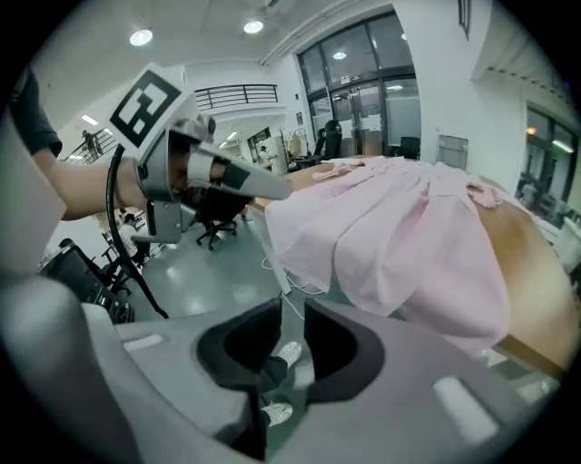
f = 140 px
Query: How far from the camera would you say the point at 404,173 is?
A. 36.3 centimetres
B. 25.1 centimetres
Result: A
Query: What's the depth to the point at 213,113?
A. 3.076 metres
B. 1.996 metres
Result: A
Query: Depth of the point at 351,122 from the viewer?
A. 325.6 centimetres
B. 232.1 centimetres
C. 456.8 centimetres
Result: A
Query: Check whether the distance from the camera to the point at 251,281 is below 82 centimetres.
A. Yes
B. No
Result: B
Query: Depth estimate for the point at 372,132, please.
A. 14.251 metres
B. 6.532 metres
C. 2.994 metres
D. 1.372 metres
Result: C
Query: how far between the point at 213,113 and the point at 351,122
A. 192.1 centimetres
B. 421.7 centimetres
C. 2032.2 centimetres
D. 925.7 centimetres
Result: B
